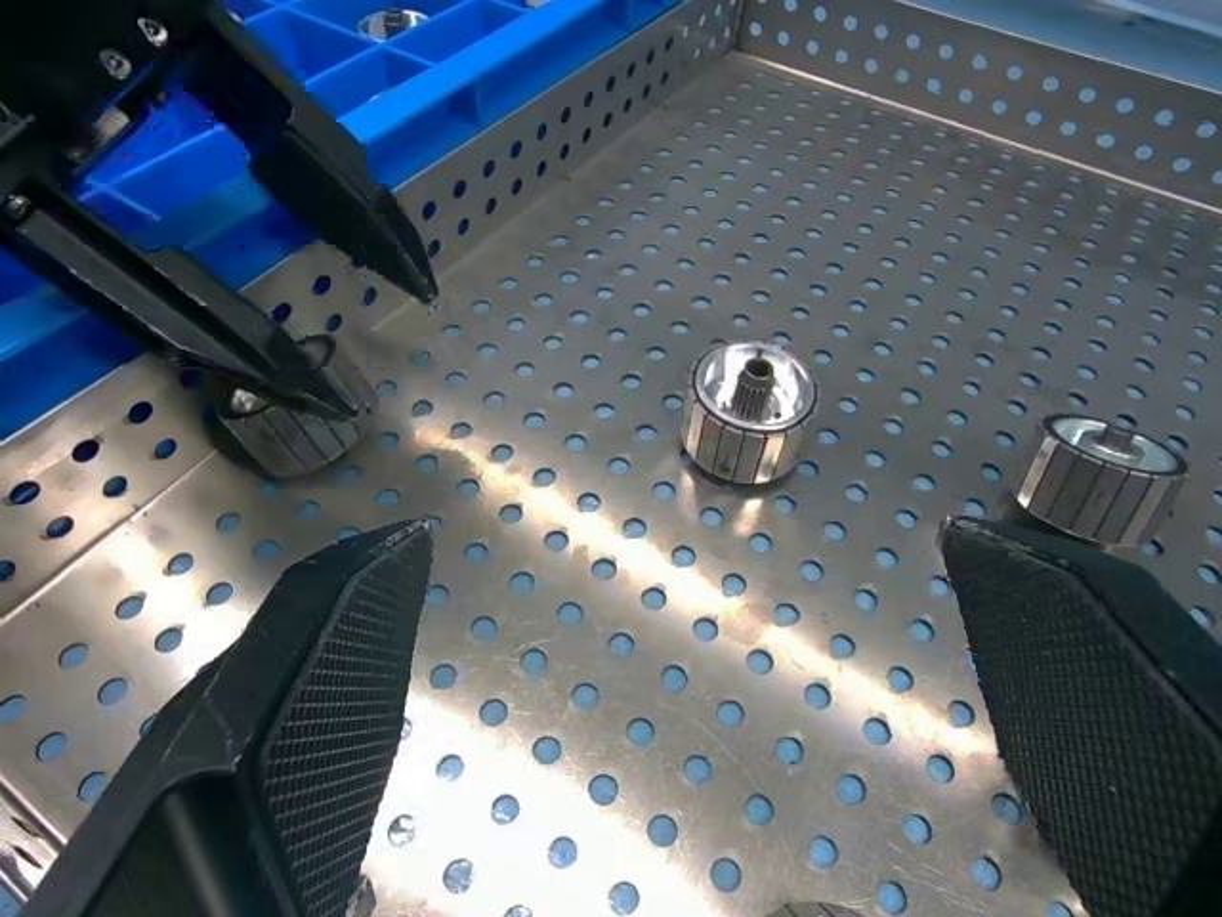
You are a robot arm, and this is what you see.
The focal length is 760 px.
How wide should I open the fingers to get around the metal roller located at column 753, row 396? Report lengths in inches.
around 1.4 in
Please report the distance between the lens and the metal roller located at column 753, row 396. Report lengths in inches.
around 8.4 in
